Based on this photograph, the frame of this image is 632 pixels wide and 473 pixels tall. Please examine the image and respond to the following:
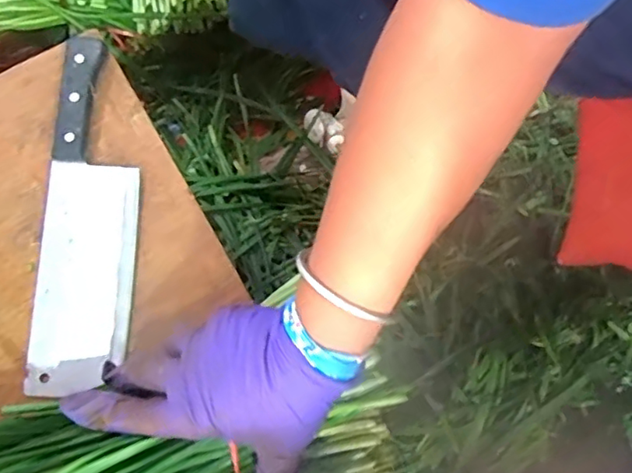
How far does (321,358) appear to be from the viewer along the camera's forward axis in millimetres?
304

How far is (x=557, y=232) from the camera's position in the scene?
2.182 feet

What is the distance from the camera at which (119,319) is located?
43.4 centimetres

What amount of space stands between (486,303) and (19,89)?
46.7cm

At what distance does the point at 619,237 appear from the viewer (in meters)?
0.43

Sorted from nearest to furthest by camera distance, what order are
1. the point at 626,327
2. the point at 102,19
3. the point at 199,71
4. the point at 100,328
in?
the point at 100,328
the point at 626,327
the point at 102,19
the point at 199,71

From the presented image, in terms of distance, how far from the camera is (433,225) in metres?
0.29

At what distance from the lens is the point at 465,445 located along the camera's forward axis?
55.1 centimetres

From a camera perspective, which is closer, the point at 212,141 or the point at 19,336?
the point at 19,336

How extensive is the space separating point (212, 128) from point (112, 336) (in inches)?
13.48

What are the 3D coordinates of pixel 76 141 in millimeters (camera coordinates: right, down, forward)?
(-185, -73, 450)

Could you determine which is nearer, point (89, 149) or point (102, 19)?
point (89, 149)

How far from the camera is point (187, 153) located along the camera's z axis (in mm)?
728

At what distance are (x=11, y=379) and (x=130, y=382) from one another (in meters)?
0.12

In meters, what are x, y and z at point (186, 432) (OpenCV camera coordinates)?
(-0.075, 0.113, 0.336)

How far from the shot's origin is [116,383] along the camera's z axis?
0.37m

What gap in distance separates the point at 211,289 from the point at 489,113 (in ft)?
0.83

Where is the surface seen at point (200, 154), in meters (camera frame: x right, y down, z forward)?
(-0.140, -0.100, 0.706)

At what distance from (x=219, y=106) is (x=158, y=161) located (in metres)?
0.27

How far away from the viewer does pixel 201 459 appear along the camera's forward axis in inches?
13.84

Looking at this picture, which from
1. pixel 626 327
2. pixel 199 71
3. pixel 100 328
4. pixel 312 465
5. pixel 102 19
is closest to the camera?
pixel 312 465

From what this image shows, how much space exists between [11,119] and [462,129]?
1.248 ft

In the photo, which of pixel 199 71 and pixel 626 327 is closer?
pixel 626 327
